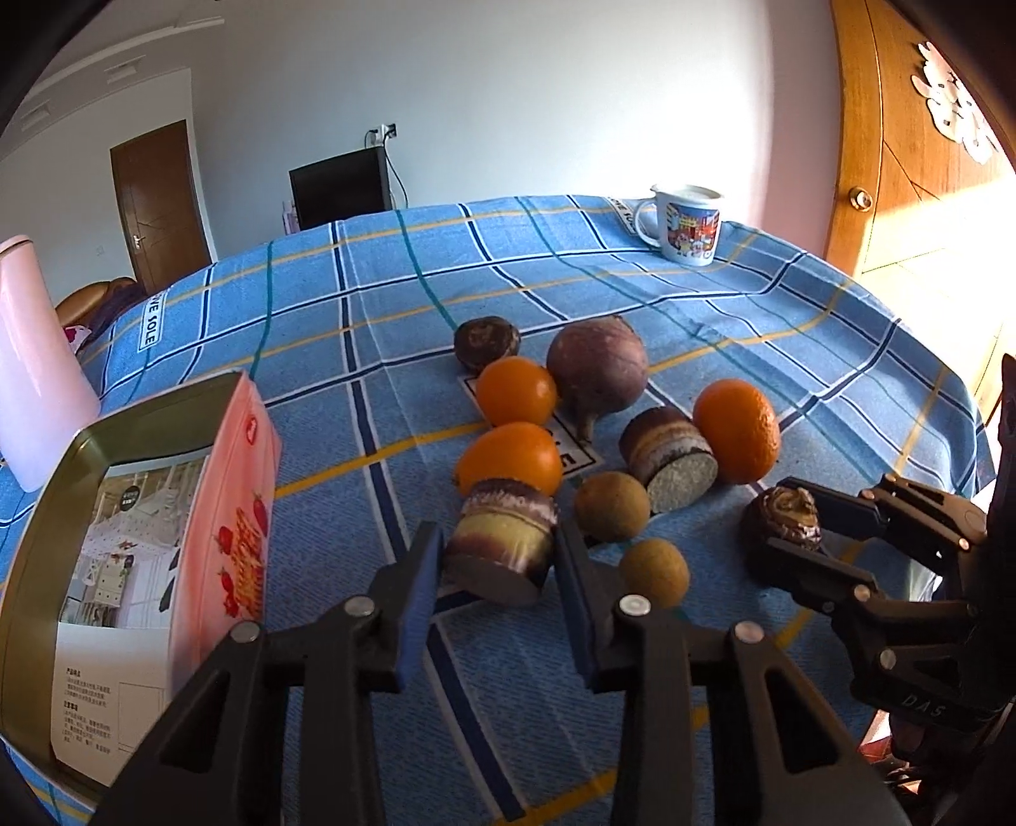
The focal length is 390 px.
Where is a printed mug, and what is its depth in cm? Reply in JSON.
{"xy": [689, 222], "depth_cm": 37.5}
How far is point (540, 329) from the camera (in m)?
0.27
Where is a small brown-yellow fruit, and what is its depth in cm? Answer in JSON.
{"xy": [611, 503], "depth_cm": 12.6}
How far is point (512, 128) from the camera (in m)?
1.06
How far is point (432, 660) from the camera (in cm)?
10.6
